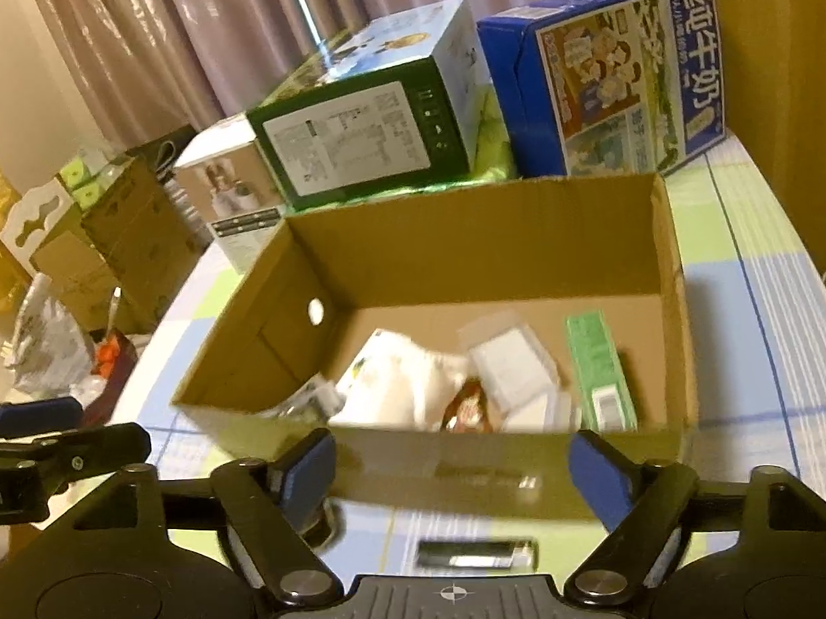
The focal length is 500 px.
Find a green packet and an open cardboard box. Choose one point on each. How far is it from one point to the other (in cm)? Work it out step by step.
Green packet: pixel (599, 370), depth ≈ 32.7 cm
Open cardboard box: pixel (488, 235), depth ≈ 41.7 cm
Difference across the image ≈ 12.4 cm
Depth difference = 41.7 - 32.7 = 9.0 cm
Total distance = √(difference across the image² + depth difference²) = √(12.4² + 9.0²) = 15.3 cm
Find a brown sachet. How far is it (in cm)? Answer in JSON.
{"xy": [468, 406], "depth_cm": 38.6}
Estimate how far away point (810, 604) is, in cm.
4.4
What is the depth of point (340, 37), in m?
0.567
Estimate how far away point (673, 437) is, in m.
0.210
